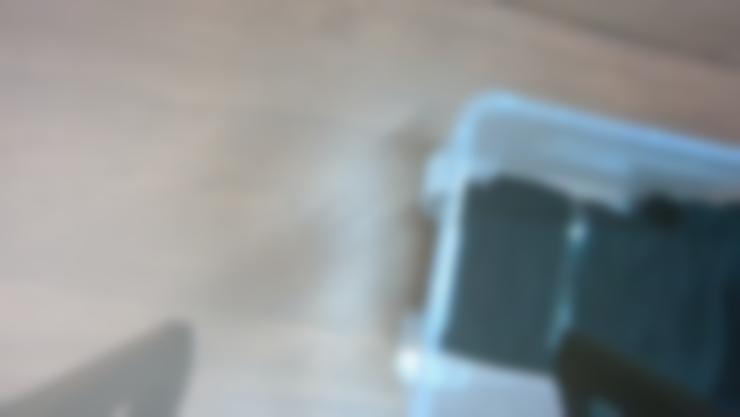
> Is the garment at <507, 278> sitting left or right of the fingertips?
Right.
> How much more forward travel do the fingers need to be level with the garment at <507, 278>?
19.0 cm.
